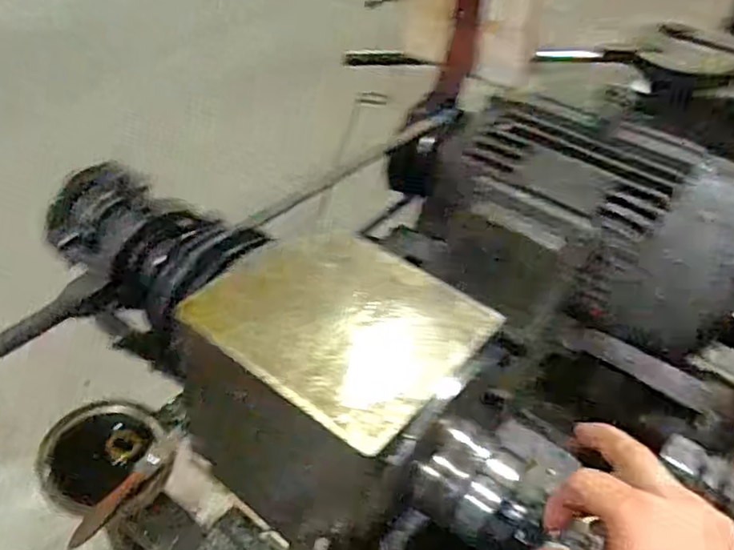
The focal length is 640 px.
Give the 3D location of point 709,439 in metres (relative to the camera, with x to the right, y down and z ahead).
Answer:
(0.387, 0.193, 0.812)

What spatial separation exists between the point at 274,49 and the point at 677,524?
1457 mm

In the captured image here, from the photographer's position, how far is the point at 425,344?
0.441 meters

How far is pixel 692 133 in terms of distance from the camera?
1.287m

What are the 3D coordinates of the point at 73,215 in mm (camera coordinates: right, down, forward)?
(-280, -58, 576)

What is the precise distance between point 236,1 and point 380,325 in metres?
1.311

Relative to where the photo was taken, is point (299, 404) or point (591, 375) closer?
point (299, 404)

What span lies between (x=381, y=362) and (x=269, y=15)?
1.328 metres

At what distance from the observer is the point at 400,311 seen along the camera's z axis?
46.2 cm

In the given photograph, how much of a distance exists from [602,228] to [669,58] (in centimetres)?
82.9

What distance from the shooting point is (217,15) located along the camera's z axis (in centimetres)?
153.6

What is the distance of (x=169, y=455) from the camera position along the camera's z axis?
0.614m

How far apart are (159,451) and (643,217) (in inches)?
20.04

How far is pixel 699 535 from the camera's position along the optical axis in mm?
293

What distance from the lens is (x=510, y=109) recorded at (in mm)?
718

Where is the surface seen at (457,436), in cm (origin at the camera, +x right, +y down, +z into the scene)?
(5.9, 11.1, 44.5)

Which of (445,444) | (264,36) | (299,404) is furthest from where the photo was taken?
(264,36)

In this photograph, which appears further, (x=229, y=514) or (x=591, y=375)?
(x=591, y=375)

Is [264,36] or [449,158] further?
[264,36]

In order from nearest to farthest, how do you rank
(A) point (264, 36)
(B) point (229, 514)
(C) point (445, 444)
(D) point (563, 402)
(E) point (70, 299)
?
(C) point (445, 444)
(E) point (70, 299)
(B) point (229, 514)
(D) point (563, 402)
(A) point (264, 36)

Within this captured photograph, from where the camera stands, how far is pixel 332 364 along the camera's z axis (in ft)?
1.390

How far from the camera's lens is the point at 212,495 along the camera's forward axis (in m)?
0.629

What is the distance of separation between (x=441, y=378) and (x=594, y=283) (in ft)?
0.937
